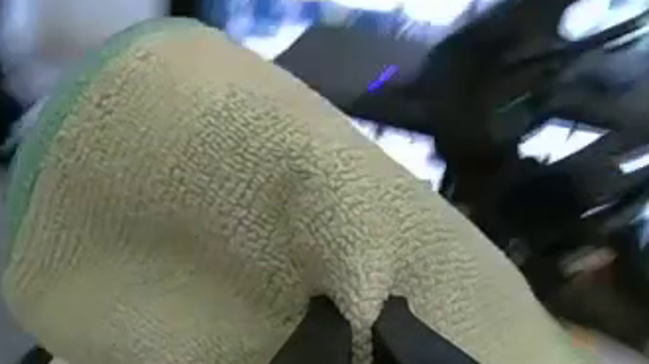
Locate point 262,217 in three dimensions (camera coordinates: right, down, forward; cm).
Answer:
(-1.1, 0.7, 11.5)

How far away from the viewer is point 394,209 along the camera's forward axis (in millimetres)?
116

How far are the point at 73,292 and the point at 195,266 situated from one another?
28 mm

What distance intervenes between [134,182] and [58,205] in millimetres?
18

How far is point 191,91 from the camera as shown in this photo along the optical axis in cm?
12.2

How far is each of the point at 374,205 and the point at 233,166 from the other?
2.7 centimetres

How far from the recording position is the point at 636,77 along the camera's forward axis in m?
1.09

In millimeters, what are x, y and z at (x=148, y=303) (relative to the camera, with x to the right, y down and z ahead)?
(-34, 24, 122)

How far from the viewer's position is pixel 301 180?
0.11 metres

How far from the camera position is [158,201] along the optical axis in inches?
4.73

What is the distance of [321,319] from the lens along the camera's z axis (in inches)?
3.67

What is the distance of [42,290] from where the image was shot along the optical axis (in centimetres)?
12.8

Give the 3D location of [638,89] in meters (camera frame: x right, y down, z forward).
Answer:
(0.506, -0.148, 1.054)

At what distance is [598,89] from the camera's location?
1039 mm

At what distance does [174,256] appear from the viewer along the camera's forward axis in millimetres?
123

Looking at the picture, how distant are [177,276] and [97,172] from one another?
0.084ft

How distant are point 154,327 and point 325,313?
0.135ft

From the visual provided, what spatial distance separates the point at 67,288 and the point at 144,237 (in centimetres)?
2.1
